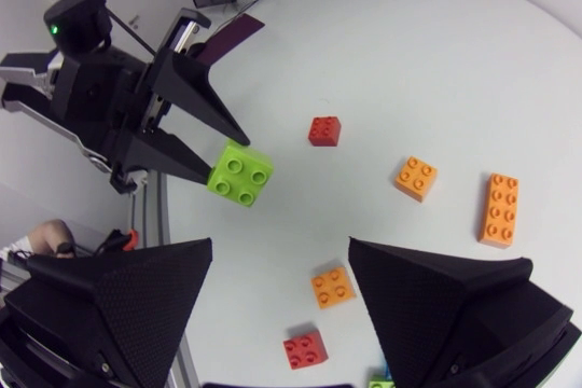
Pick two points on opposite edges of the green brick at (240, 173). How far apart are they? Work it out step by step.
Real span ~ 3.0 cm
Endpoints: (218, 163), (263, 185)
Span in the image = sqrt((263 - 218)**2 + (185 - 163)**2) = 50 px
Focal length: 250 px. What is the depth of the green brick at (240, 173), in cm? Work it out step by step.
Depth = focal length * real span / span in the image = 250 * 3.0 / 50 = 15.0 cm
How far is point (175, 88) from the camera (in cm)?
13.9
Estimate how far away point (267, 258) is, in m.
0.265
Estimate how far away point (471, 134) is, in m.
0.205
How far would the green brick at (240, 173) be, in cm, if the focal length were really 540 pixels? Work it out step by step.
Depth = focal length * real span / span in the image = 540 * 3.0 / 50 = 32.4 cm
